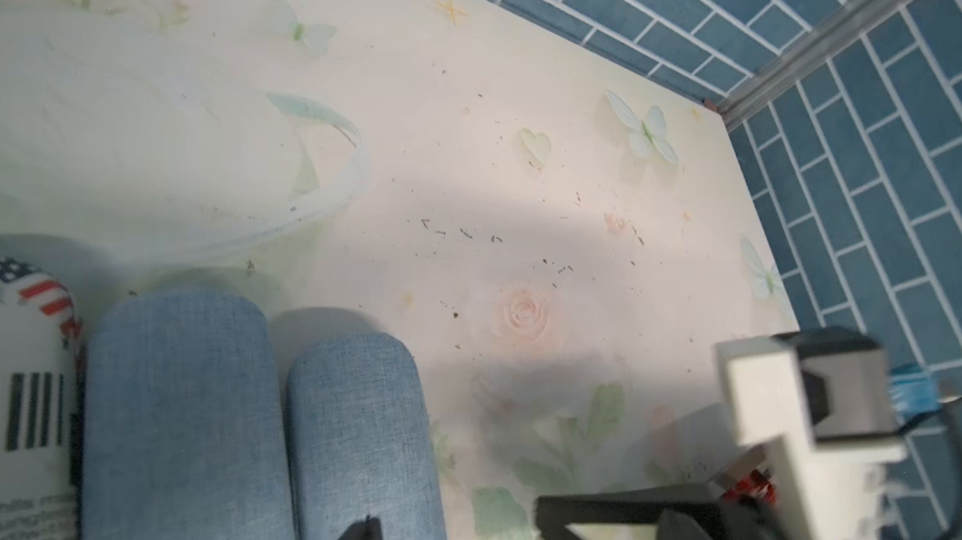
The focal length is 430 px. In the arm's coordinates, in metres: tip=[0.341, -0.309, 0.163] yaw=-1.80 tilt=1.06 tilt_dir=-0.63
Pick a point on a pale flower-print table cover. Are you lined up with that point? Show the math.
Pale flower-print table cover: pixel (560, 263)
Going straight down, the gripper lands at: (342, 513)
Gap right in the picture ≈ 0.139 m
Gap up in the picture ≈ 0.168 m
Picture right, in the arm's axes = (cos(yaw), sin(yaw)) = (cos(-1.80), sin(-1.80)) = (-0.227, -0.974)
Picture up, in the arm's axes = (-sin(yaw), cos(yaw)) = (0.974, -0.227)
Move = gap right × picture right + gap up × picture up = 0.139 × (-0.227, -0.974) + 0.168 × (0.974, -0.227) = (0.132, -0.174) m
New position = tip + move = (0.341, -0.309) + (0.132, -0.174) = (0.473, -0.483) m
Distance to move = √(0.132² + (-0.174)²) = 0.218 m
Lined up (within 0.02 m)? 0.218 ≥ 0.02, so no
